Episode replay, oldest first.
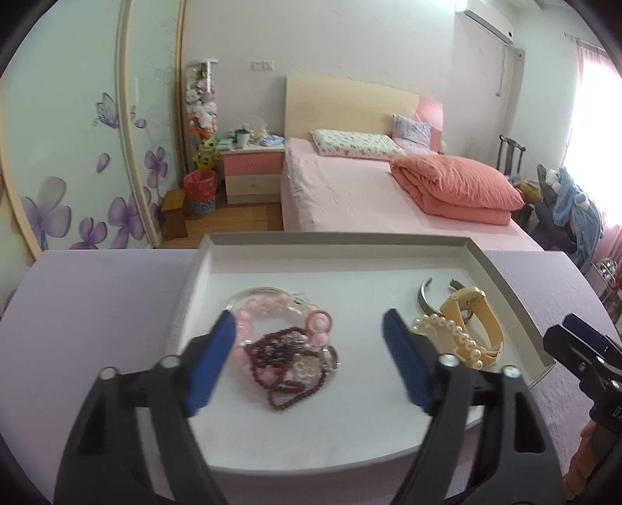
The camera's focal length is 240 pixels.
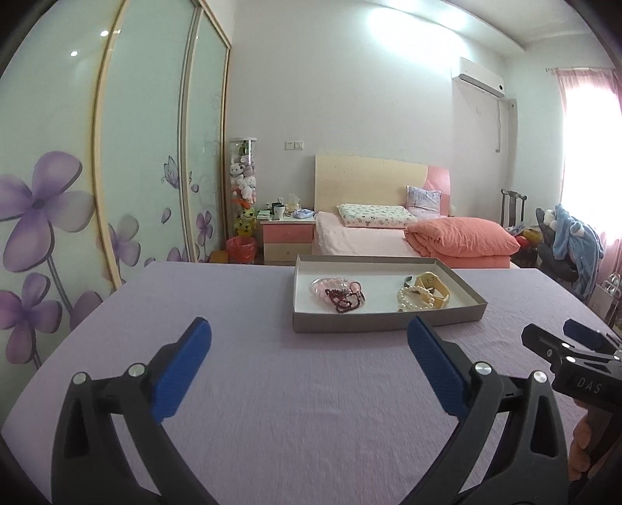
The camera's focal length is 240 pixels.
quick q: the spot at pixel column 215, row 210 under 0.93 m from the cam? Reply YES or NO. NO
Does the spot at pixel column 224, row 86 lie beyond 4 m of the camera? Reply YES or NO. NO
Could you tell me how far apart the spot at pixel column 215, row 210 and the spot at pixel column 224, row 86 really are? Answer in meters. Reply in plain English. Just about 1.241 m.
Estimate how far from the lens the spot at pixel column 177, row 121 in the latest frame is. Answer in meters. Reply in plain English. 1.151 m from the camera.
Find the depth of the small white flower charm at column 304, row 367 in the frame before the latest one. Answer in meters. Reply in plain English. Approximately 0.153 m.
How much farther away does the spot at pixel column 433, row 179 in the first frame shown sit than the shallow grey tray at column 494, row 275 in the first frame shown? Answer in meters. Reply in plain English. Around 0.732 m, I think.
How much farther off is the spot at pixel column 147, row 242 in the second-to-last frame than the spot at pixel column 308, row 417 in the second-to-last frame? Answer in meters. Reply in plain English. It's 1.124 m farther away.
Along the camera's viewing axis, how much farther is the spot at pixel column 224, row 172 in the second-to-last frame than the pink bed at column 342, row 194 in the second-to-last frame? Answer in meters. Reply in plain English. 0.533 m behind.
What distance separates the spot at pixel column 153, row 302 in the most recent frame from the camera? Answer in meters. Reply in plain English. 0.358 m from the camera.
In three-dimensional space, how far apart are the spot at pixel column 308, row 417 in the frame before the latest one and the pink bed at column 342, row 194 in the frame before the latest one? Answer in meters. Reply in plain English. Roughly 1.051 m in a straight line.
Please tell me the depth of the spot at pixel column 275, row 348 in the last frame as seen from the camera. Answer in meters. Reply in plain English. I'd estimate 0.289 m.
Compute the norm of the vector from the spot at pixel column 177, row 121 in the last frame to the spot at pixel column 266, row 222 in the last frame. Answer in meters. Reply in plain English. roughly 1.107 m
